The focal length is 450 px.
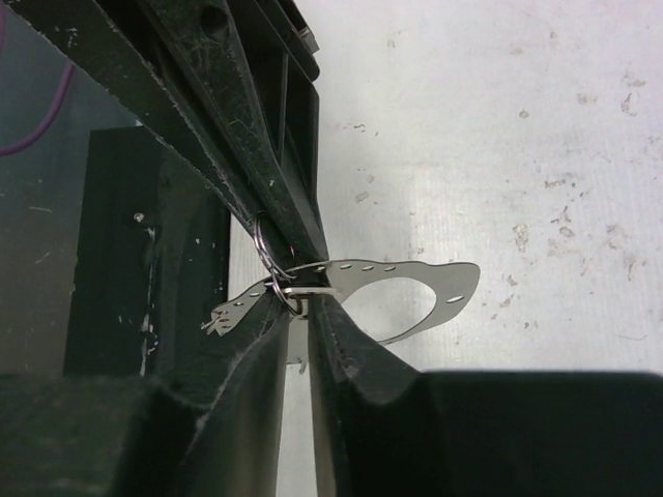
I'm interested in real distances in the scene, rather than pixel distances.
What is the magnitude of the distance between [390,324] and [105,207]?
26.4 cm

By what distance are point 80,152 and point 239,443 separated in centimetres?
42.0

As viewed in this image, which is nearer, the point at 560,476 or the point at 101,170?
the point at 560,476

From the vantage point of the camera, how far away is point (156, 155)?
390 mm

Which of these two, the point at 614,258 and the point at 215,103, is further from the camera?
the point at 614,258

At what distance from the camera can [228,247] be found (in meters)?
0.368

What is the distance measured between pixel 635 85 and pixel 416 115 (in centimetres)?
16.9

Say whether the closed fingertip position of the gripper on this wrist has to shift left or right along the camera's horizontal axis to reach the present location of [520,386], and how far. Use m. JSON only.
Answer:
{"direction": "right", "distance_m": 0.026}

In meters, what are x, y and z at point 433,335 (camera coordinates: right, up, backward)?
(0.074, -0.064, -0.334)

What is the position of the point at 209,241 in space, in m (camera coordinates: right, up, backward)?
(-0.102, 0.006, -0.370)

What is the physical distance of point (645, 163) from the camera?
0.348m

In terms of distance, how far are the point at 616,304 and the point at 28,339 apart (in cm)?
46.1

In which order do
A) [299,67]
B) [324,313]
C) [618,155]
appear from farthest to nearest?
1. [618,155]
2. [299,67]
3. [324,313]

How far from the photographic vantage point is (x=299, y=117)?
0.576 ft

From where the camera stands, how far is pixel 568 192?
0.348 meters

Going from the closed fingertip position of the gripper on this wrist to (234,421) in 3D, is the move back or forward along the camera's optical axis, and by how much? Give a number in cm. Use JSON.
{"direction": "back", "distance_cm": 9.1}

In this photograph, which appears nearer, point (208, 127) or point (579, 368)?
point (208, 127)

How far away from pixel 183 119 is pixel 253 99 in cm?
2.3

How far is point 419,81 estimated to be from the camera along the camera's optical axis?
383 millimetres

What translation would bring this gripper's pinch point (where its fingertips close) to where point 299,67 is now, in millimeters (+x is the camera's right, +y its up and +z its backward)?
(-1, 88, -23)

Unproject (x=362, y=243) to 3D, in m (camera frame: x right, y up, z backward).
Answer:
(0.023, 0.004, -0.355)

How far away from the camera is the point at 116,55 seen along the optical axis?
0.126 metres

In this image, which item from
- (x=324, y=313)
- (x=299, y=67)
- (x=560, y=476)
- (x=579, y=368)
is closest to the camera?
(x=560, y=476)

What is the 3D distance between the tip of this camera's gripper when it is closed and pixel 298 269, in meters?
0.011

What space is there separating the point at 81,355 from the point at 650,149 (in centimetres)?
47.4

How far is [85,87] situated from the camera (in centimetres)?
41.7

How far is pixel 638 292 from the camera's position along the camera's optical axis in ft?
1.073
